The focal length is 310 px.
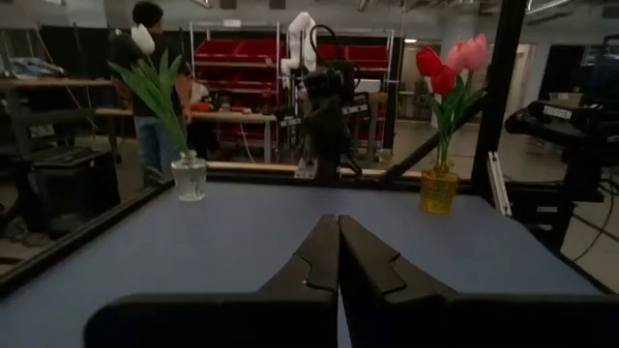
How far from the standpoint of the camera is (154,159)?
2.387 metres

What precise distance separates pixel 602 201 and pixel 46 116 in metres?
4.080

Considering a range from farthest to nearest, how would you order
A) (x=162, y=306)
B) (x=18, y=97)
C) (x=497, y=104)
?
(x=18, y=97) > (x=497, y=104) > (x=162, y=306)

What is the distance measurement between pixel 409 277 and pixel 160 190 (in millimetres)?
719

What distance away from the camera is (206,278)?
404 mm

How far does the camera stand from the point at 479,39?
460mm

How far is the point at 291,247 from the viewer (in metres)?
0.485

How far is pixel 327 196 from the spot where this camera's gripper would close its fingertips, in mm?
597

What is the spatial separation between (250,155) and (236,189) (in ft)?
10.227

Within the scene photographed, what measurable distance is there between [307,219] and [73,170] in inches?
82.09

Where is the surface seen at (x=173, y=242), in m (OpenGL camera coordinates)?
(-0.217, -0.103, -0.491)

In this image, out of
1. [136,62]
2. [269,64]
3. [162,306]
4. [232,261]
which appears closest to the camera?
[162,306]

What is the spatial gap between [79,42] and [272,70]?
2594 mm

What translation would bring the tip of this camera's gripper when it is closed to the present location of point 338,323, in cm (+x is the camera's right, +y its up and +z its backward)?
(1.9, -13.8, -22.5)

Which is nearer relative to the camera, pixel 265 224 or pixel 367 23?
pixel 265 224

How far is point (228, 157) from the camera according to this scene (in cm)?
382.2

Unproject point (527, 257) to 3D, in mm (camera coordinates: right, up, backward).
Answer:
(334, -125, -479)

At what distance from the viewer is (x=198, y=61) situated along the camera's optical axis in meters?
4.013

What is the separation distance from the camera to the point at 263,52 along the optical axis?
387.5 cm

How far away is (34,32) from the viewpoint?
408.4 cm

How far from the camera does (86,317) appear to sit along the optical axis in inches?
13.12

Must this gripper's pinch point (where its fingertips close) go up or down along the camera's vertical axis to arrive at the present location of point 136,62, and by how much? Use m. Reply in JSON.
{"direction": "up", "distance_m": 0.212}

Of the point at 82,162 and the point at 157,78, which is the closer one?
the point at 157,78

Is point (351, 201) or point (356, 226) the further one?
point (351, 201)

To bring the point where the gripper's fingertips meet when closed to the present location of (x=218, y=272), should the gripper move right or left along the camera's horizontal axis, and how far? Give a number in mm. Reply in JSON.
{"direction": "left", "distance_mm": 135}

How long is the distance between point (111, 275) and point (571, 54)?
6465mm

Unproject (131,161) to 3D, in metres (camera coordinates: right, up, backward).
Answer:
(-2.230, 0.184, -3.845)
